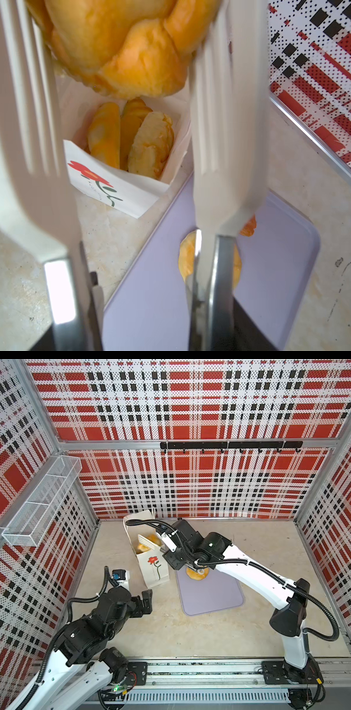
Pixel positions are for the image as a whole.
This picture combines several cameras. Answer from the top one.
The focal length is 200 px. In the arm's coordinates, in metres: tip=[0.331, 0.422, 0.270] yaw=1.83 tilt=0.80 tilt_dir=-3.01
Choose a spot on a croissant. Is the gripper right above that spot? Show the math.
Croissant: pixel (122, 45)
Going straight down, the gripper lands at: (127, 254)
Offset right in the image ≈ -0.014 m
Offset up in the image ≈ 0.078 m
Image right, in the arm's axes = (cos(yaw), sin(yaw)) = (cos(1.83), sin(1.83)) = (-0.256, 0.967)
Image up, in the arm's axes = (-sin(yaw), cos(yaw)) = (-0.967, -0.256)
Move = offset right × image right + offset up × image up = -0.014 × (-0.256, 0.967) + 0.078 × (-0.967, -0.256) = (-0.072, -0.034) m
Target = tip + move = (0.331, 0.422) + (-0.072, -0.034) = (0.259, 0.388) m
Distance to move = √((-0.072)² + (-0.034)²) = 0.080 m
Lined up (within 0.02 m)? 0.080 ≥ 0.02, so no
